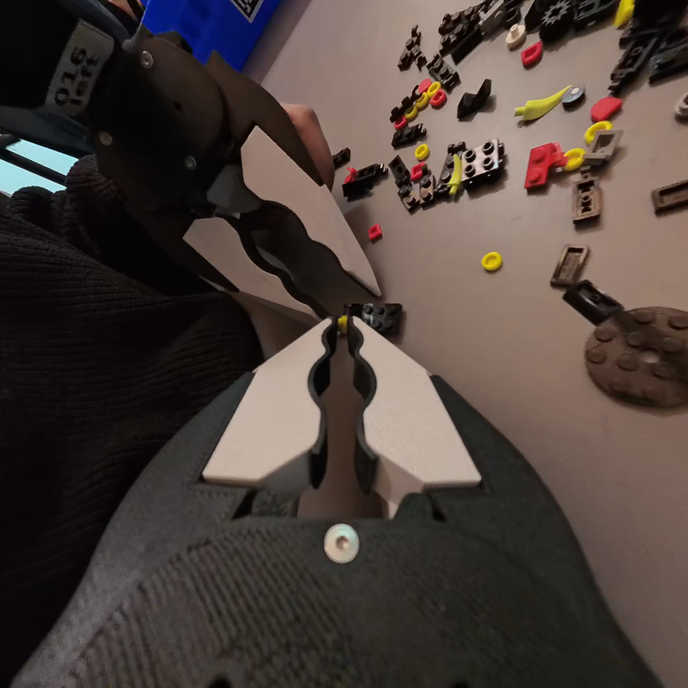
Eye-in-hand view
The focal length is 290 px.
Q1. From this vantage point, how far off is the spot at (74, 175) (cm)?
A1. approx. 24.7 cm

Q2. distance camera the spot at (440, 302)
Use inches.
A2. approx. 5.7 in

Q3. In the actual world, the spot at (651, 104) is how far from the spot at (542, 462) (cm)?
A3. approx. 13.8 cm

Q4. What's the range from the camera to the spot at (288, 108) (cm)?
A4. approx. 16.2 cm

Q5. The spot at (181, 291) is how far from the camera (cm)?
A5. approx. 29.8 cm

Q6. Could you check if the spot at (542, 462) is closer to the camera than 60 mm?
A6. no

